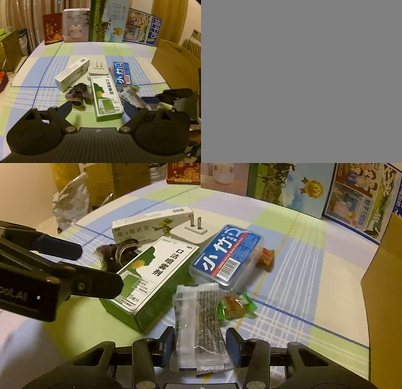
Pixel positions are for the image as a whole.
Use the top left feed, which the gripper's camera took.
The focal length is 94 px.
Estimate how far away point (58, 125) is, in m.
0.063
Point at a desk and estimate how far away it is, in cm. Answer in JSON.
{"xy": [41, 70], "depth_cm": 28.7}
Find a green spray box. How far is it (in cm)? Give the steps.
Position in the image: (107, 96)
Edges: (93, 99), (118, 95)
Size in the image = √((118 − 93)² + (99 − 95)²) = 25 px
Actual size ≈ 5.5 cm
Distance = focal length × actual size / size in the image = 94 × 5.5 / 25 = 20.7 cm
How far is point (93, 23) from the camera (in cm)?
41.1
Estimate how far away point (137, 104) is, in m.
0.199
